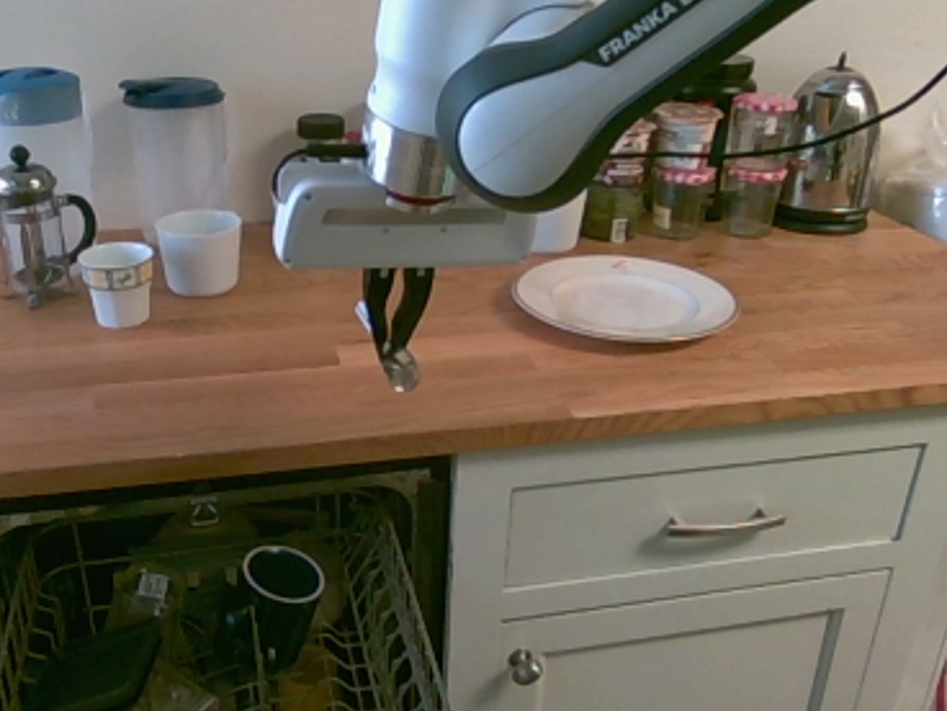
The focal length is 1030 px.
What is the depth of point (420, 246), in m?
0.787
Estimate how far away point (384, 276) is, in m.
0.808
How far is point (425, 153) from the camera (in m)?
0.708
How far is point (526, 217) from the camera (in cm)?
78.5
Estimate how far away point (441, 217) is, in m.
0.778
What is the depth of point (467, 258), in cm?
80.4
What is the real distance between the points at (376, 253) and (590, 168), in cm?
23.0
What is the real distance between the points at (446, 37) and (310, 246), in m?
0.188
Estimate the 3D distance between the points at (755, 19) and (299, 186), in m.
0.329
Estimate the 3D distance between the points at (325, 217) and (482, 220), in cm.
12.2
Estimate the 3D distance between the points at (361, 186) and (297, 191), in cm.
4.7
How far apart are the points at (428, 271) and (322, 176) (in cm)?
12.5
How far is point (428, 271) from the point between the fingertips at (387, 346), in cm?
8.7
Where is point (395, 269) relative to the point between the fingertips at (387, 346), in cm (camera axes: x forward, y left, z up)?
-6.3, -0.4, 6.0
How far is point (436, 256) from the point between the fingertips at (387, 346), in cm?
10.7
